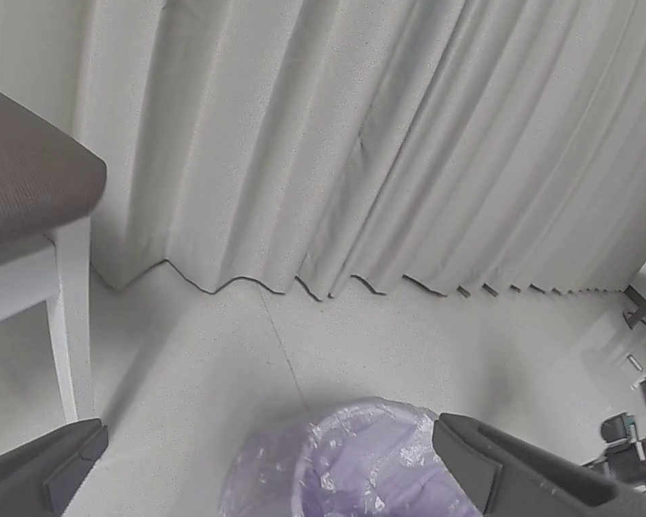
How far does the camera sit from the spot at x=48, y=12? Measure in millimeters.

Roughly 332 mm.

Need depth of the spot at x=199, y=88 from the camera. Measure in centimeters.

Roughly 54.5 cm.

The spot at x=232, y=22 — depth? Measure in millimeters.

Roughly 496 mm.

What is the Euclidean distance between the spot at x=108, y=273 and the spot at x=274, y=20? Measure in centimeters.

Roughly 55.1 cm.

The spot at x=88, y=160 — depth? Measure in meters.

Roughly 0.171 m.

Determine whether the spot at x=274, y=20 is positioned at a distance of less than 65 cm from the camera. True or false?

True.

